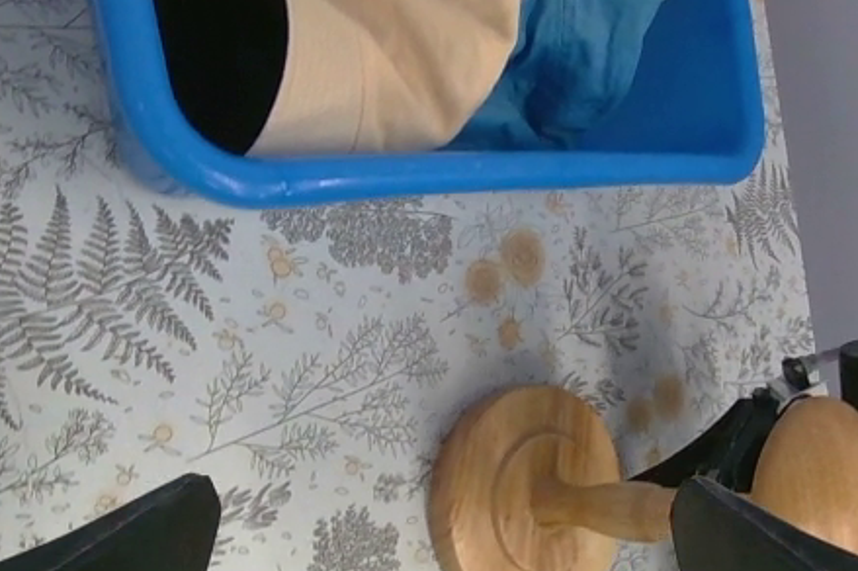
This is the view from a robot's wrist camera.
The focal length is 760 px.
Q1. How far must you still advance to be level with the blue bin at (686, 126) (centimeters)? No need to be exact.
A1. 37

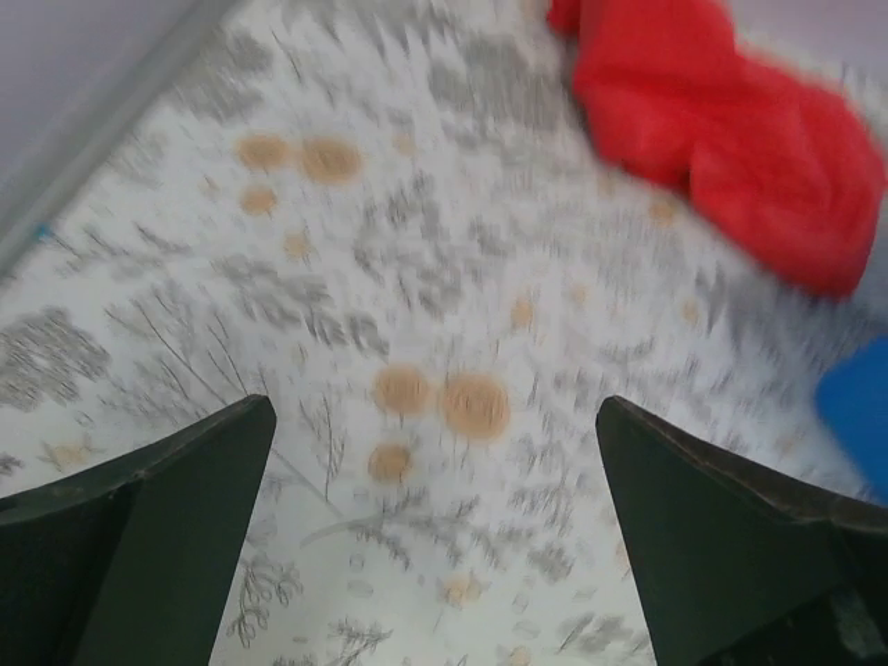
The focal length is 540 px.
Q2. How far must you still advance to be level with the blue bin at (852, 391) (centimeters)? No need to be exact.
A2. 9

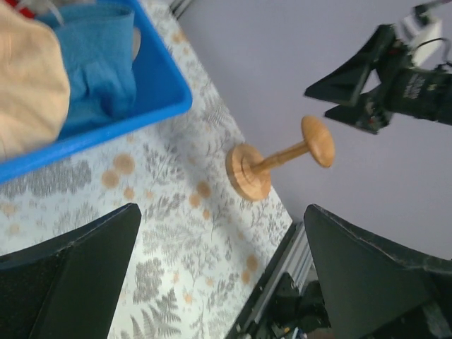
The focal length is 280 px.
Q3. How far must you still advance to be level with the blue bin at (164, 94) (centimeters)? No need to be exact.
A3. 33

